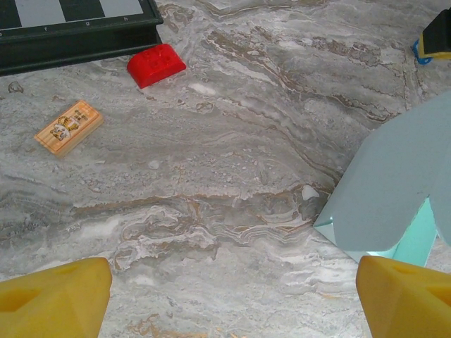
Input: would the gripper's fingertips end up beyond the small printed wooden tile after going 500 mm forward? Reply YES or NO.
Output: YES
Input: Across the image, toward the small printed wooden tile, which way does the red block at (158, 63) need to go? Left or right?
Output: Left
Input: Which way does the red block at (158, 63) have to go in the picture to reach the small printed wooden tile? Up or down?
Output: Down
